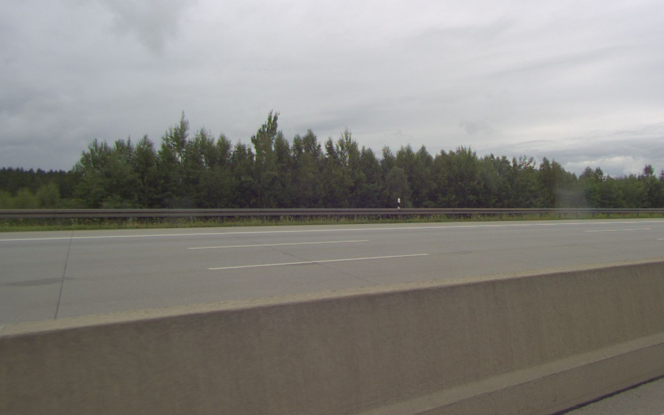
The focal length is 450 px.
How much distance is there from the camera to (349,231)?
17.4m

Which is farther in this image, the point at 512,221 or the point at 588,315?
the point at 512,221

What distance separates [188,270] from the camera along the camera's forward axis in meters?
9.32

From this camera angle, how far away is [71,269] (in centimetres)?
913

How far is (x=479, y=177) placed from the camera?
71094 mm

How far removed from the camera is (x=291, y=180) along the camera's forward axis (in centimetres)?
6042

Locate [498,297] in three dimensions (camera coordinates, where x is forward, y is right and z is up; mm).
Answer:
(3028, 1124, -582)

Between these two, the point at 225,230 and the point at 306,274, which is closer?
the point at 306,274

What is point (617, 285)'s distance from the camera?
3.73 m

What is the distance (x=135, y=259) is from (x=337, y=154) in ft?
198

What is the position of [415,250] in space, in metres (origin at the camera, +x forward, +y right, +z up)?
(12.75, 2.38, -1.16)

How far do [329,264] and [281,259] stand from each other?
1302mm

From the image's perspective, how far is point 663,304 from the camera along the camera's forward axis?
13.2 feet

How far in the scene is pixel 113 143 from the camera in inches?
2085

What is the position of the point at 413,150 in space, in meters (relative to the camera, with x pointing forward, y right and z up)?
(76.49, 13.90, 9.30)

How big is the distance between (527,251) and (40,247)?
13.0m

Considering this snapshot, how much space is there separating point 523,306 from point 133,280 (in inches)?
276

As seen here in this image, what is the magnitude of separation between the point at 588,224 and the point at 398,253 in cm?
1653

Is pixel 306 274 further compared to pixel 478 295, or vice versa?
pixel 306 274

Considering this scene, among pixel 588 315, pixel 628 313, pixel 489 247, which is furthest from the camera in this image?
pixel 489 247

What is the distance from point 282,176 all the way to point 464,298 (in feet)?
184

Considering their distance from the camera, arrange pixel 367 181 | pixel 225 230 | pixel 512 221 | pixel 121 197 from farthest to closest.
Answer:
pixel 367 181
pixel 121 197
pixel 512 221
pixel 225 230

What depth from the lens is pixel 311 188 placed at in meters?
59.2
